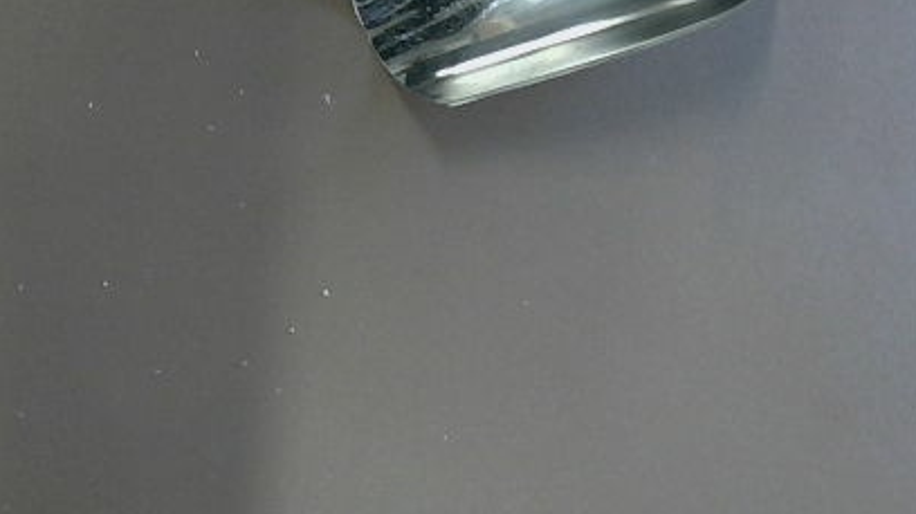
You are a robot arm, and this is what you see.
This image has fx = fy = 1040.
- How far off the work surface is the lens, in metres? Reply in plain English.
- The camera is at 0.340 metres.
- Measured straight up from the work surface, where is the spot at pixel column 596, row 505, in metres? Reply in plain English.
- Its height is 0.000 metres.
